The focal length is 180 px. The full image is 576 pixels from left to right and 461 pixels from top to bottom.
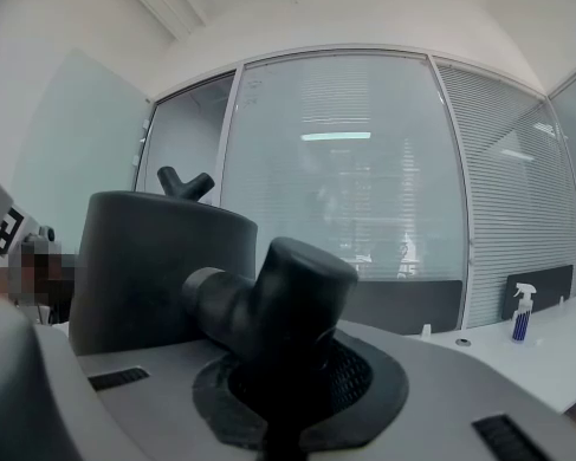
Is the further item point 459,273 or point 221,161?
point 221,161

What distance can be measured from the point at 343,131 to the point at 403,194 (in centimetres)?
42.5

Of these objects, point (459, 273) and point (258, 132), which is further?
point (258, 132)

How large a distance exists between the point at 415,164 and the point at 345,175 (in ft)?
1.136

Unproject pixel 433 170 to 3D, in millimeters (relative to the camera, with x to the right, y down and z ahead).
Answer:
(681, -287, 660)

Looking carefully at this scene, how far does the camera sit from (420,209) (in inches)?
26.55

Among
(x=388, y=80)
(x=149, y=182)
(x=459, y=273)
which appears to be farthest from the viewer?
(x=149, y=182)

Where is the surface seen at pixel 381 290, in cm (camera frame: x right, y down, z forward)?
(38.6, 25.3, 66.4)

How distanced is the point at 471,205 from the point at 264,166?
1.050 metres

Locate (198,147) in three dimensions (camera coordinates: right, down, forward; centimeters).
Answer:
(-91.2, -82.4, 162.4)

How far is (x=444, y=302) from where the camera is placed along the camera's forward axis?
22.91 inches

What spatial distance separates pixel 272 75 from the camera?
92.8cm

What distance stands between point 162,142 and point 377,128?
2.126 meters

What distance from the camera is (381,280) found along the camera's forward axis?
674mm

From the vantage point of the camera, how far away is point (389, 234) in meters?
0.711

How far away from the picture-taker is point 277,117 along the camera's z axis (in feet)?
2.928

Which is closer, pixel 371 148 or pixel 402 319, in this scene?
pixel 402 319

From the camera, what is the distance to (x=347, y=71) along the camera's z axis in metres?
0.802

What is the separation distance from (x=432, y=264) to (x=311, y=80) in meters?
1.177

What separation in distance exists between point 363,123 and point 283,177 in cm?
49.5

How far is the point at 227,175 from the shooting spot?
947 millimetres

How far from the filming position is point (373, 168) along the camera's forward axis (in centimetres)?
74.5

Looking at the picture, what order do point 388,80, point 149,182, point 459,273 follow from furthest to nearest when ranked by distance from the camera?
point 149,182 > point 388,80 > point 459,273
